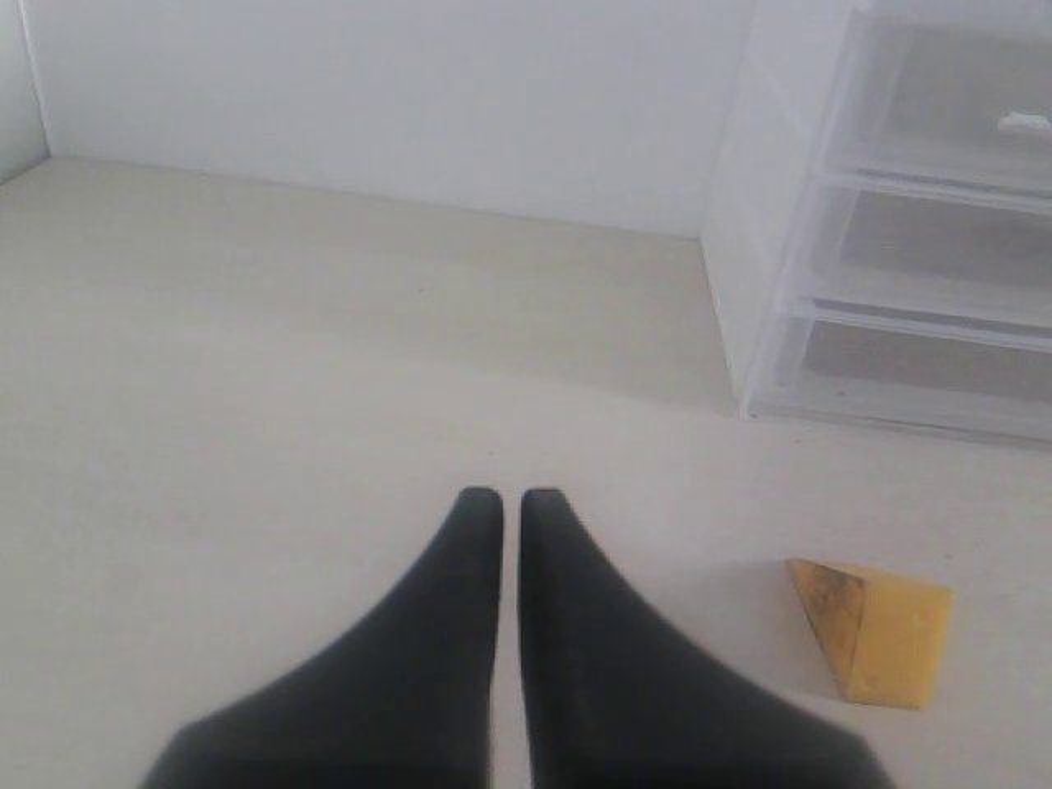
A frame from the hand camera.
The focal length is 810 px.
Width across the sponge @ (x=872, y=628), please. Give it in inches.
2.0 inches

